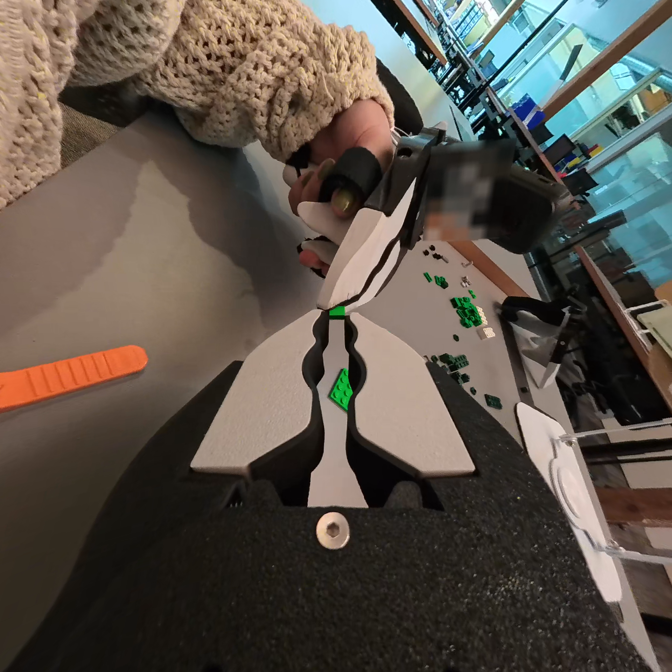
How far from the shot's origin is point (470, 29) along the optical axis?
458.2 cm

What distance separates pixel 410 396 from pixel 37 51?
0.663ft

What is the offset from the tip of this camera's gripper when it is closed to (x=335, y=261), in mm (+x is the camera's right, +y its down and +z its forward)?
(0, -27, -3)

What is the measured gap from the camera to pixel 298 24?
0.627ft

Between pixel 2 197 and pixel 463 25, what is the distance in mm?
7043

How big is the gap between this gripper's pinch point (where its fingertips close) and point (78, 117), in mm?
248

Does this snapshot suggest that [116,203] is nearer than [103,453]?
No

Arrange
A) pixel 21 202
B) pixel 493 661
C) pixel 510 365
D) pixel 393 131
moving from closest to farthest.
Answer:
pixel 493 661, pixel 21 202, pixel 510 365, pixel 393 131

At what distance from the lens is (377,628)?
0.129 feet

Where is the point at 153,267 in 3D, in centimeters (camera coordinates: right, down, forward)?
(-12.1, -4.5, 18.6)

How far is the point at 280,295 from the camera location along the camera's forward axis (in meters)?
0.241

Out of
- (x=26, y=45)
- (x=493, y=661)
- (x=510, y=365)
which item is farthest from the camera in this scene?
(x=510, y=365)

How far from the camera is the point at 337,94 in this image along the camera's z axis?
0.609 ft

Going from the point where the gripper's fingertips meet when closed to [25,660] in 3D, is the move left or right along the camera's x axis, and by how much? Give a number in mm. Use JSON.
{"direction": "left", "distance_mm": 44}

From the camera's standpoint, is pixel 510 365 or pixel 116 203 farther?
pixel 510 365

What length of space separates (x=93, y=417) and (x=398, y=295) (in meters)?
0.306

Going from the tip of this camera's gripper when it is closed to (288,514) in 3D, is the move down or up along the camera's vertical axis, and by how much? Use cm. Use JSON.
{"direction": "down", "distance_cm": 4.2}

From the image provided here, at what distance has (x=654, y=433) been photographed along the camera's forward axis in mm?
2227

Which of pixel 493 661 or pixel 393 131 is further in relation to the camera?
pixel 393 131

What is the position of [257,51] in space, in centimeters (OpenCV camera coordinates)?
(-5.4, -19.5, 19.3)

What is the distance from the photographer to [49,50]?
12.1 cm

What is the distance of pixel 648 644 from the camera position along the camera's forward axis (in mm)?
362

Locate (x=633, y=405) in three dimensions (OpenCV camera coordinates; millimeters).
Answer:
(1488, 349, 1411)

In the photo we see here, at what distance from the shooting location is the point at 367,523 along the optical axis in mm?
50

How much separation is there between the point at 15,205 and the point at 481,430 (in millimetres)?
249

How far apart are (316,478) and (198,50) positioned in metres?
0.312

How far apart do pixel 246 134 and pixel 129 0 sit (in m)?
0.097
